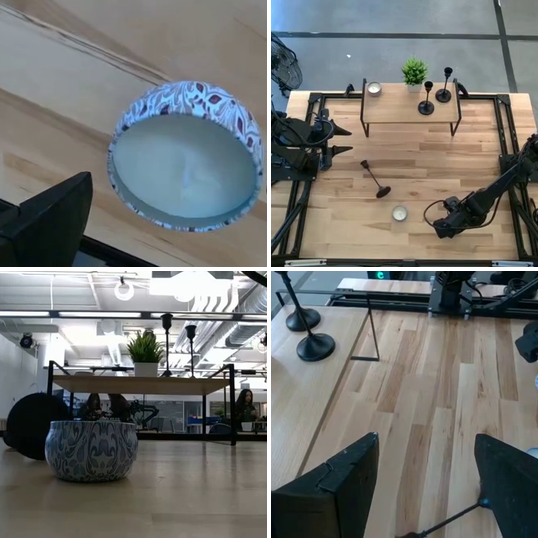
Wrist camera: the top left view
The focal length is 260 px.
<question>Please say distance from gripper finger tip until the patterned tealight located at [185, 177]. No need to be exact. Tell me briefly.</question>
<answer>2 mm, roughly.</answer>
